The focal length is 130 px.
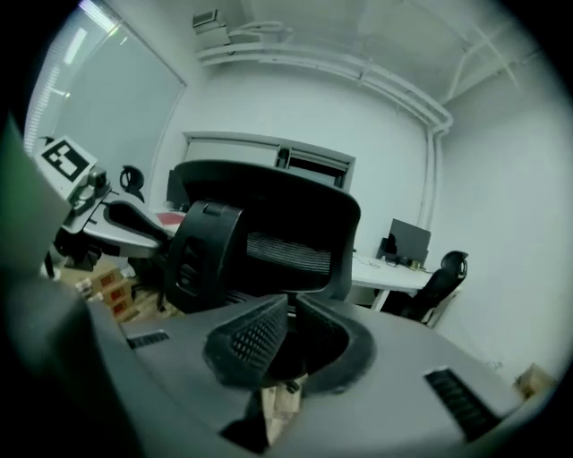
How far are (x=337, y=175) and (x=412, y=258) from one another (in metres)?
1.334

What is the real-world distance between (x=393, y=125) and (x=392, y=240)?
4.841ft

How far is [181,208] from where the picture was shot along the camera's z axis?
1.356 meters

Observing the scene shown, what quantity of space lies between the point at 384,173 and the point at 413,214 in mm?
654

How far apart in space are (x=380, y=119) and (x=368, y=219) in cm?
131.3

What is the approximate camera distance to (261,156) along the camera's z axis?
145.4cm

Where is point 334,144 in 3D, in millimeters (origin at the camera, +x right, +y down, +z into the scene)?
(475, -907, 1288)

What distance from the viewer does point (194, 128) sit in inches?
50.03

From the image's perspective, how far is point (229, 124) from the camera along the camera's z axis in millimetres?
1270

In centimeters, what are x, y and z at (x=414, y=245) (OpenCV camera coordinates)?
(134.1, 18.9, 115.8)

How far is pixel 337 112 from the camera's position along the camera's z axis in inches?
48.84

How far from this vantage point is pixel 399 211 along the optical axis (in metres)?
1.353

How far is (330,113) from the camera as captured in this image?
124.4cm

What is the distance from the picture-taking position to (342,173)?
1.566 metres
